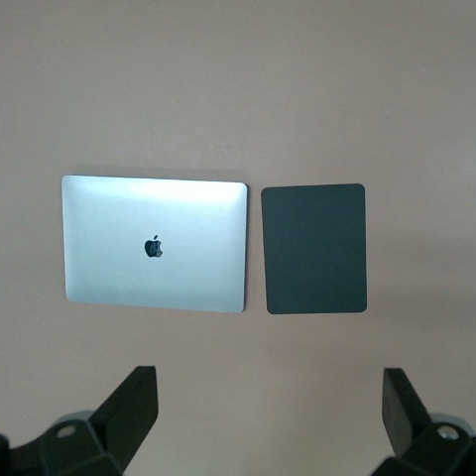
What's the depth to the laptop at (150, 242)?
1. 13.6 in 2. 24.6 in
2
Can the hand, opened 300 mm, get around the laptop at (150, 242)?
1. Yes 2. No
1
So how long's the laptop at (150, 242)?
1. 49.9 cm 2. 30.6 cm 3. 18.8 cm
2
